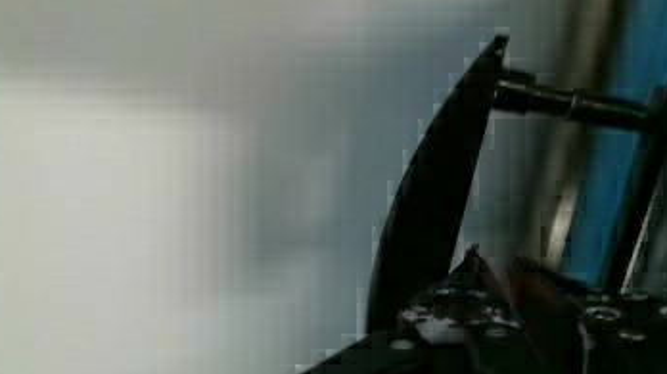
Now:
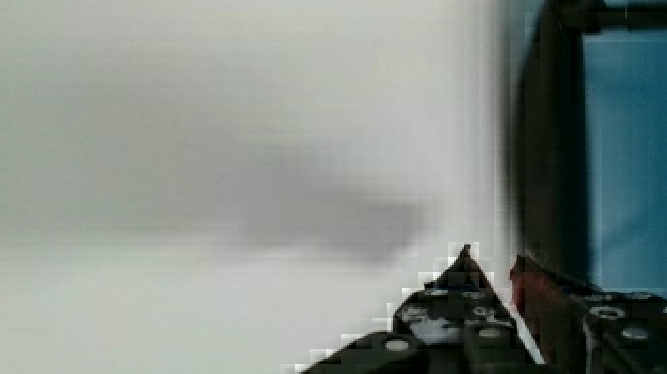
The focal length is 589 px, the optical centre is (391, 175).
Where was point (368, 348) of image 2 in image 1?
on the gripper
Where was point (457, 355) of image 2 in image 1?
on the gripper
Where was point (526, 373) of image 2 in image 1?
on the gripper
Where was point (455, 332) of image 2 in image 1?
on the gripper
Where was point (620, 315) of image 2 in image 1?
on the gripper
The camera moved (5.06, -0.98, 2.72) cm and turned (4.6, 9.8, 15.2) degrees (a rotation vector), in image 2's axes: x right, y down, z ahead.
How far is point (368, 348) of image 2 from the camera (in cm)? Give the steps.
Same point in image 1: it moves with the camera, so can't triangulate
Depth by eye ≈ 10.6 cm
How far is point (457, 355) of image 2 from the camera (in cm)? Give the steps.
Same point in image 1: it moves with the camera, so can't triangulate
Depth by eye ≈ 10.5 cm
